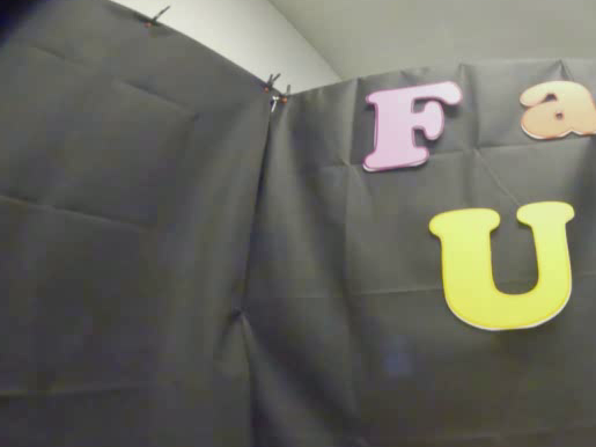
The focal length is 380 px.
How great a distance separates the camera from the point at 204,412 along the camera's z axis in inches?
33.00

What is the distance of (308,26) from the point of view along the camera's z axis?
263.9 cm

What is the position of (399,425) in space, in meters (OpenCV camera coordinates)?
(0.209, 0.546, 0.737)

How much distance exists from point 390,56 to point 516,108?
2.264 meters

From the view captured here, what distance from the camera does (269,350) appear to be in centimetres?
99.6

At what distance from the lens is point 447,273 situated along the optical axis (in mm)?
811

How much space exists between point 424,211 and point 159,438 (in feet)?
3.086

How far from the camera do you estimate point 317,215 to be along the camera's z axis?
1.105 metres

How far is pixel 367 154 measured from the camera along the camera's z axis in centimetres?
110.3

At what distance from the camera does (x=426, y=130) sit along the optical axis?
1033 mm

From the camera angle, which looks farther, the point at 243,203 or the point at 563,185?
the point at 243,203

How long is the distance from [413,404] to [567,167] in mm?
806

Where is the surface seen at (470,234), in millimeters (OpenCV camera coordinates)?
(414, 24, 823)

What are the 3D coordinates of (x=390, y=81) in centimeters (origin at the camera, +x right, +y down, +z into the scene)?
(27.5, -58.1, 121.4)

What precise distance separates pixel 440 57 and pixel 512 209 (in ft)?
8.122

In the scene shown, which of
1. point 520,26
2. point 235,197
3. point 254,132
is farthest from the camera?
point 520,26

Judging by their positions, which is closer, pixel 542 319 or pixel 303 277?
pixel 542 319

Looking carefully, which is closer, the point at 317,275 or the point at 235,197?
the point at 317,275

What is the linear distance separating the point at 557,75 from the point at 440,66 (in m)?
0.406

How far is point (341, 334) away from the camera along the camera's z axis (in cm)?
90.2

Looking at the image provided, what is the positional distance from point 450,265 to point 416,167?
1.156ft

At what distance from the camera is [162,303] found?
89.1cm

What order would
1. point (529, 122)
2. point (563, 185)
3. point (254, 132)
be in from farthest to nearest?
point (254, 132) → point (529, 122) → point (563, 185)
